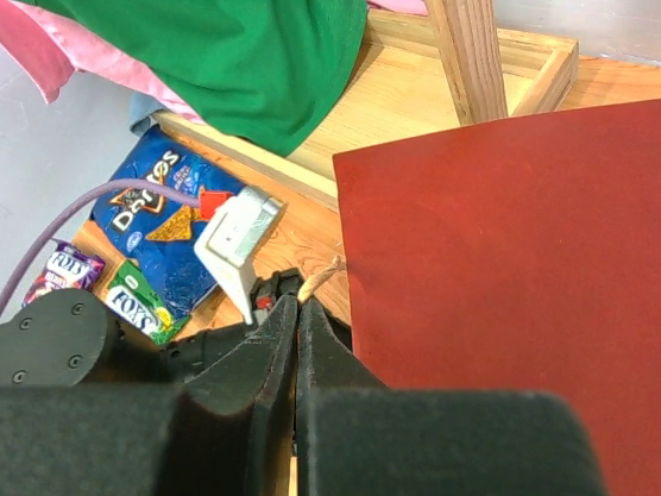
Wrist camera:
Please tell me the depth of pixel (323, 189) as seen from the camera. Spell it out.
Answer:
Nineteen inches.
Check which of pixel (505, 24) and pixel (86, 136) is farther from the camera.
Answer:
Pixel (86, 136).
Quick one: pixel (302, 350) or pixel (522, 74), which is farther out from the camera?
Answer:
Pixel (522, 74).
